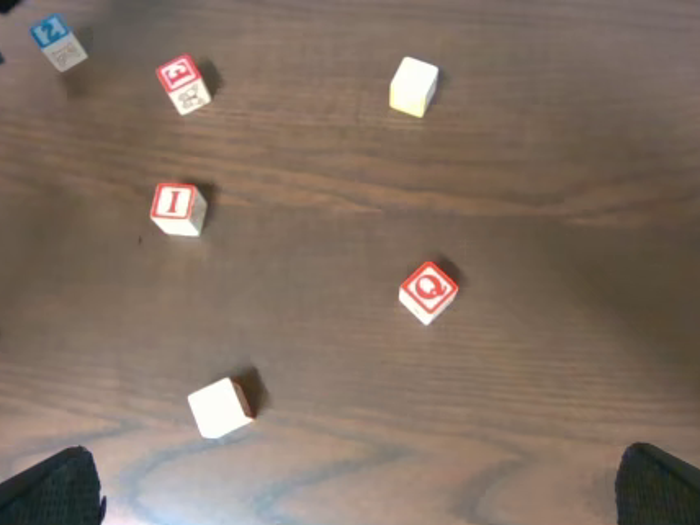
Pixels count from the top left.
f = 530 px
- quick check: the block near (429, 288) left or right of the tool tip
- right
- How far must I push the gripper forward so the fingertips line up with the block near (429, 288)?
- 26.9 centimeters
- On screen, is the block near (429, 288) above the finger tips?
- yes
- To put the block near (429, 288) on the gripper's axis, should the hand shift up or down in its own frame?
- down
